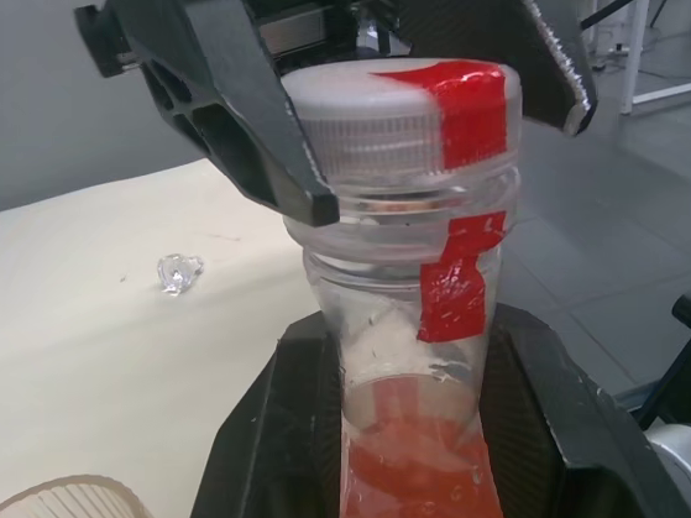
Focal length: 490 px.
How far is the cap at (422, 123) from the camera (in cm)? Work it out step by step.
Physical span ≈ 2.9 cm
Edge pixels: (302, 123), (519, 123)
Span in pixels = 519 − 302 = 217 px
Distance from the camera = focal length × physical span / span in pixels = 490 × 2.9 / 217 = 6.5 cm
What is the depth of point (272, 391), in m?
0.067
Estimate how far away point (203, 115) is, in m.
0.073
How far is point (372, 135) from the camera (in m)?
0.060
